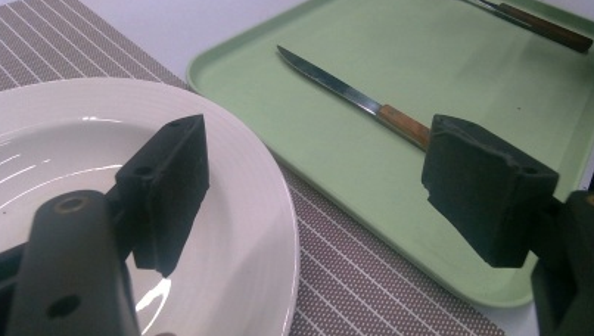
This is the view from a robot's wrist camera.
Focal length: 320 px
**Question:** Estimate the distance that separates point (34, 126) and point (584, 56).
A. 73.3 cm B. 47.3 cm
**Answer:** B

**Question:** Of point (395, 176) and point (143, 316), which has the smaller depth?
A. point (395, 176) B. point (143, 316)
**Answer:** B

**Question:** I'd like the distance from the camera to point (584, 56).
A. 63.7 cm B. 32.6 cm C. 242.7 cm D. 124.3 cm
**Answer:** B

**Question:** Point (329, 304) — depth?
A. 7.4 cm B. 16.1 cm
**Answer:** B

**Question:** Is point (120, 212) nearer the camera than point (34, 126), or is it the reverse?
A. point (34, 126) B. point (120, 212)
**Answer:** B

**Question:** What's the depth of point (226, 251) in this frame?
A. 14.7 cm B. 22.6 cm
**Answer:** A

